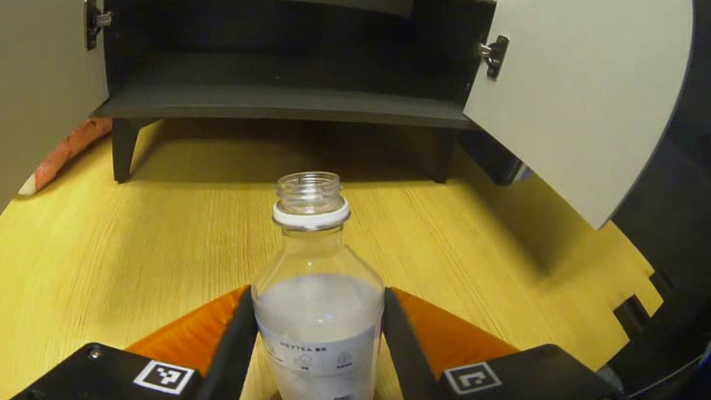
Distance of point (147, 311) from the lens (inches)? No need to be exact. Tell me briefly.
Maybe 9 inches.
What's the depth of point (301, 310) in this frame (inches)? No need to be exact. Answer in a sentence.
It's 5 inches away.
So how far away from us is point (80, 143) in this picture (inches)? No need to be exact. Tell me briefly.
Roughly 13 inches from the viewpoint.
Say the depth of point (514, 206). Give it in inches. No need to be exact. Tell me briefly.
Around 18 inches.
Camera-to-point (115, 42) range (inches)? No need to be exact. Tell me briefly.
9 inches.
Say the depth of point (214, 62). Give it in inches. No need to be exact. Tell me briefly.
About 15 inches from the camera.
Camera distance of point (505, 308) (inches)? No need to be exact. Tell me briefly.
Around 12 inches.
